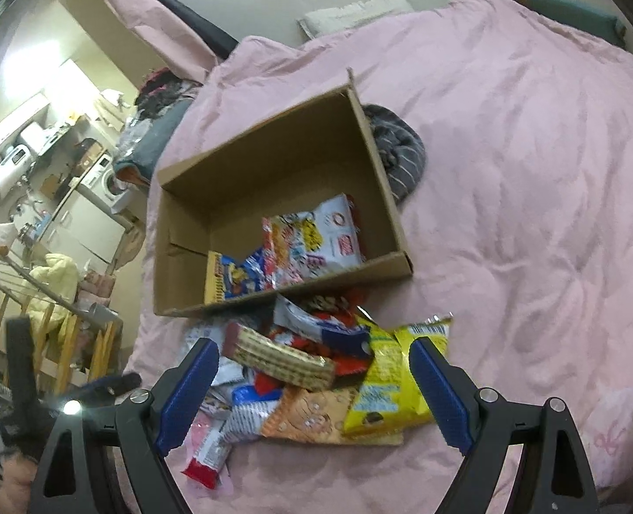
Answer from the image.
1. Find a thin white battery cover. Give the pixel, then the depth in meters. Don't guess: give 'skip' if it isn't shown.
skip
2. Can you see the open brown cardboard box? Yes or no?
Yes.
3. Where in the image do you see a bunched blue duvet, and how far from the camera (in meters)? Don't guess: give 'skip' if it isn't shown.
skip
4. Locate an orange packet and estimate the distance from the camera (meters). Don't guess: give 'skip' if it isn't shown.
<311, 418>, 0.176 metres
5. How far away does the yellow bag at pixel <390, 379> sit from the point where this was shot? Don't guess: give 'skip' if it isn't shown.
0.160 metres.
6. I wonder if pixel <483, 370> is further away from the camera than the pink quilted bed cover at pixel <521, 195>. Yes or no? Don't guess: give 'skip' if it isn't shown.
No.
